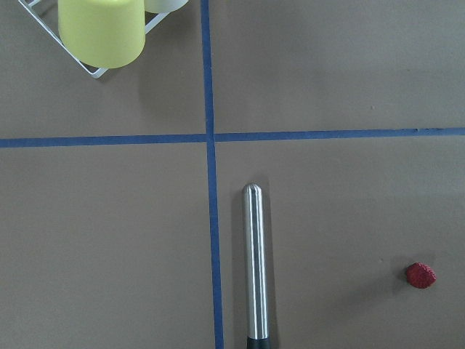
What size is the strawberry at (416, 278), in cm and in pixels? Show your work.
Actual span ≈ 3.1 cm
Opposite edges: (410, 285), (429, 266)
Span in the image = √((429 - 410)² + (285 - 266)²) = 27 px
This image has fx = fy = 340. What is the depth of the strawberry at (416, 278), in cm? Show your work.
Depth = focal length × actual span / span in the image = 340 × 3.1 / 27 = 39.0 cm
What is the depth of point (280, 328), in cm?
40.1
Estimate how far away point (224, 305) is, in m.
0.40
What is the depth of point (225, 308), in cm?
39.5
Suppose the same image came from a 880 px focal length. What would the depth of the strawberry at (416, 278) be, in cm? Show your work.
Depth = focal length × actual span / span in the image = 880 × 3.1 / 27 = 101.0 cm
